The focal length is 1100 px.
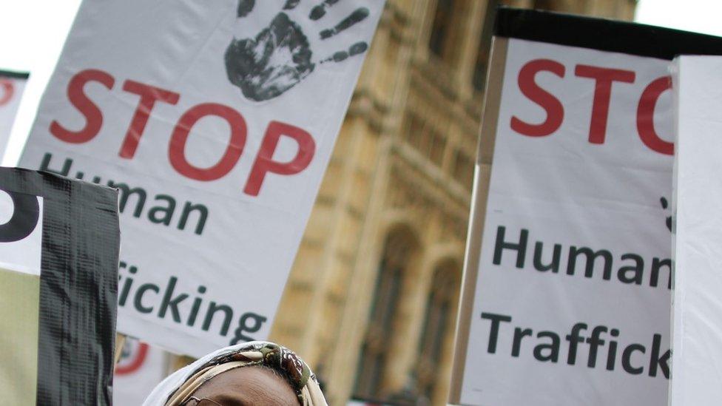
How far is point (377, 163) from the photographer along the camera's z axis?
22188mm

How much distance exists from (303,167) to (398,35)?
19.9 m

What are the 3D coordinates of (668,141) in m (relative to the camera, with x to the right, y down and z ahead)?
(0.88, -0.18, 3.17)

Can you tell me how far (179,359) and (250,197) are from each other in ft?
12.7

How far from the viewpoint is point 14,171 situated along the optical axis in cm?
183

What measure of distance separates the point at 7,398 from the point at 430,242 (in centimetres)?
2280

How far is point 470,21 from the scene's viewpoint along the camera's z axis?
25250 millimetres

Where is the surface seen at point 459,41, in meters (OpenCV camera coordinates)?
(2.25, -3.70, 25.31)

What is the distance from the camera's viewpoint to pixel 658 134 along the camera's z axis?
10.5ft

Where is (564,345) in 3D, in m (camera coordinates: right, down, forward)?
(0.54, 0.38, 2.93)

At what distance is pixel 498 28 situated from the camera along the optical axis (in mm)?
3311

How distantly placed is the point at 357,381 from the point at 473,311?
19.6 meters

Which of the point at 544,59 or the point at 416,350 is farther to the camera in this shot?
the point at 416,350

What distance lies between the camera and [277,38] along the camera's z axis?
348cm

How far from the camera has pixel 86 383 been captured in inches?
66.8

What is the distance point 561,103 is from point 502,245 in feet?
1.61

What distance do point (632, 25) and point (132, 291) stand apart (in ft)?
5.41

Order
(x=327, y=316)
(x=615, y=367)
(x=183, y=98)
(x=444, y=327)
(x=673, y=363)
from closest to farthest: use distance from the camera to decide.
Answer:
(x=673, y=363) → (x=615, y=367) → (x=183, y=98) → (x=327, y=316) → (x=444, y=327)

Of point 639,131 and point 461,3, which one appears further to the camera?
point 461,3

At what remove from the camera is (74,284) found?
1.77m

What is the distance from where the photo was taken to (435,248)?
24.6 meters

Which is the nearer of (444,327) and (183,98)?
(183,98)

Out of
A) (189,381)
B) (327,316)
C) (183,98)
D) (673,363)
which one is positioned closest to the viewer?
(189,381)
